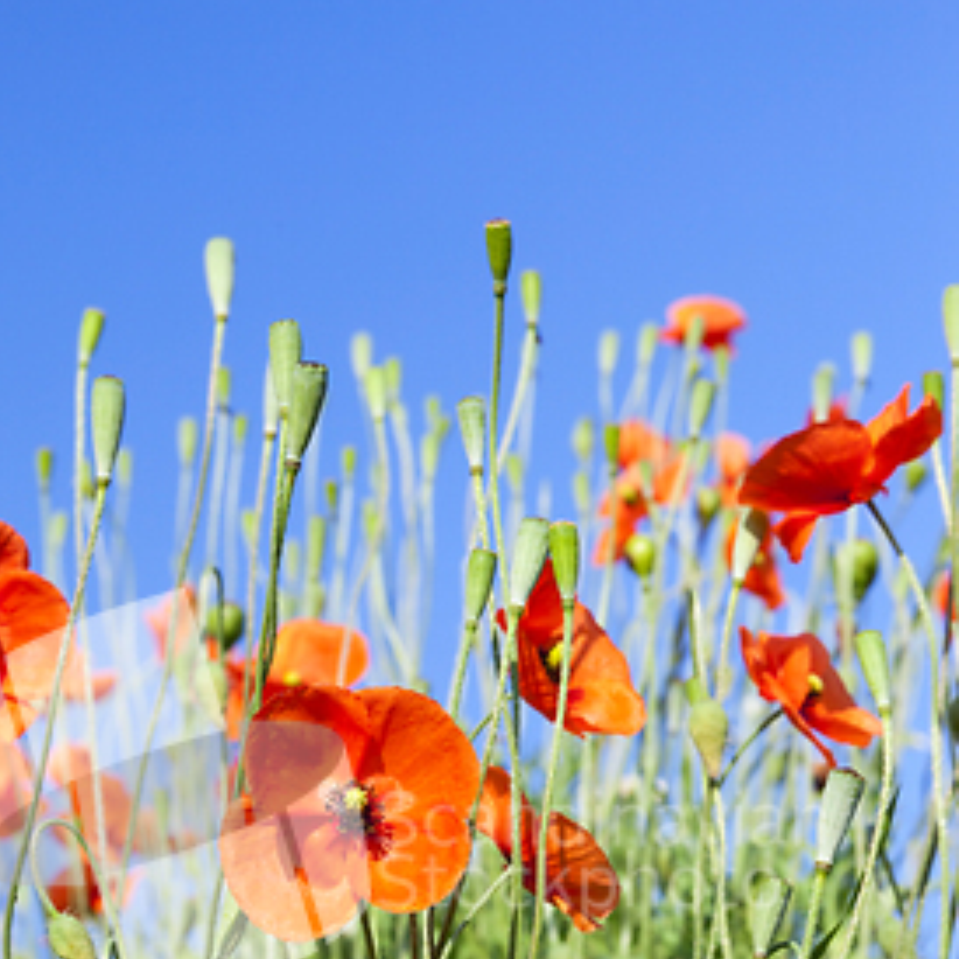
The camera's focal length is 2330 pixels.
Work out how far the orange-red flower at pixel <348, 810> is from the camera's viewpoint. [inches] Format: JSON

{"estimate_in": 16.2}

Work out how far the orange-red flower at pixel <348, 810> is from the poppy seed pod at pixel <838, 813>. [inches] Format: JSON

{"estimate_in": 3.7}

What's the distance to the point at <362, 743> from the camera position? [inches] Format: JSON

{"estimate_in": 16.1}

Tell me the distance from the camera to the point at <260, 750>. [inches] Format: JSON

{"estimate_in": 16.1}

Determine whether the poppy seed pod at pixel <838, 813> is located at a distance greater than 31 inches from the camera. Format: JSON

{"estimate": false}

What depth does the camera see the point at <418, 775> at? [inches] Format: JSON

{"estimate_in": 16.2}

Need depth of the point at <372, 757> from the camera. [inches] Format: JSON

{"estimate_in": 16.2}

